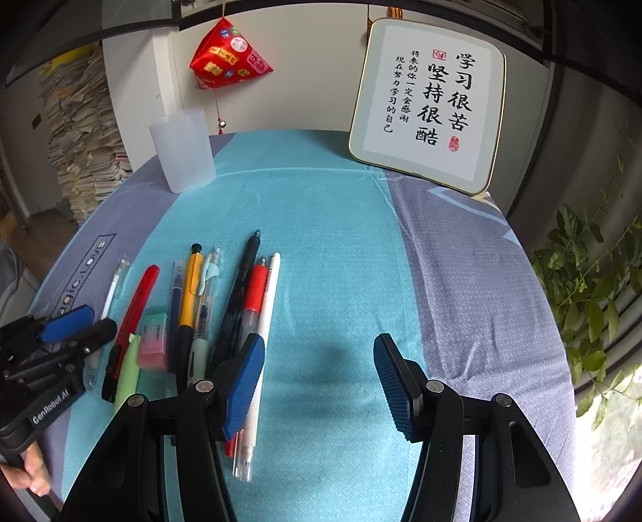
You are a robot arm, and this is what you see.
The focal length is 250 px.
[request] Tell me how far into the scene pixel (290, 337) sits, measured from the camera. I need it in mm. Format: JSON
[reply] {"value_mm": 148}
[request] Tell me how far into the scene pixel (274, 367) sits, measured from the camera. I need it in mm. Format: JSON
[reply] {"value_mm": 135}
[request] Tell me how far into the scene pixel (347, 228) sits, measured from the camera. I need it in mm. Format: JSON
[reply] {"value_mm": 214}
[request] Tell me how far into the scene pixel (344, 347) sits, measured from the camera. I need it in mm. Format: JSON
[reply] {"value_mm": 144}
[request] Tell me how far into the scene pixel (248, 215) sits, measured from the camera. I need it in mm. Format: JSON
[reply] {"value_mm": 228}
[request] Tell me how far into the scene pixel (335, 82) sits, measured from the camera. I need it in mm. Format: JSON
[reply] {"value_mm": 469}
